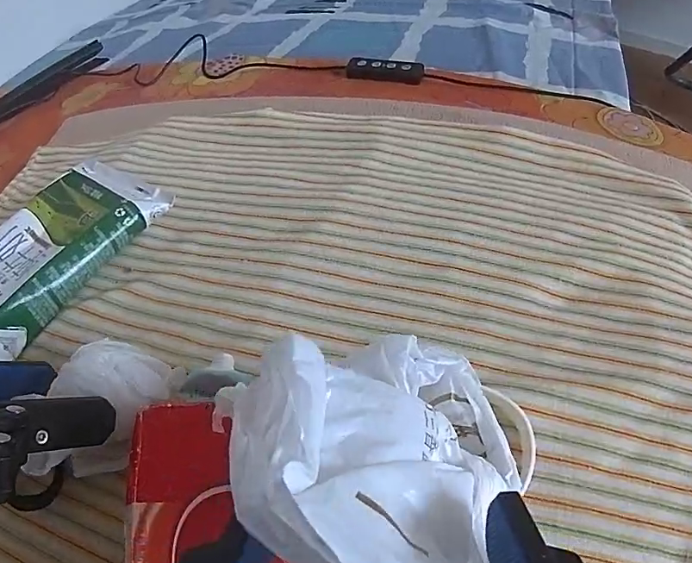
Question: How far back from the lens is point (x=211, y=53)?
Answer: 63.4 cm

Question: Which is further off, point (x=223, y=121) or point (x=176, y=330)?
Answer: Point (x=223, y=121)

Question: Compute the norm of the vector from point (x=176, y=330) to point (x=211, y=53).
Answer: 51.2 cm

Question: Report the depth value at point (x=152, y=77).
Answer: 53.4 cm

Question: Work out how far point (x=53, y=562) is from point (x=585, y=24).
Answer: 80.6 cm

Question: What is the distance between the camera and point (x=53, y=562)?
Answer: 17.2 cm

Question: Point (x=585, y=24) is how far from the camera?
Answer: 63.3 cm

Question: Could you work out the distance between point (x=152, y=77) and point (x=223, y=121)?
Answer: 23.0 cm

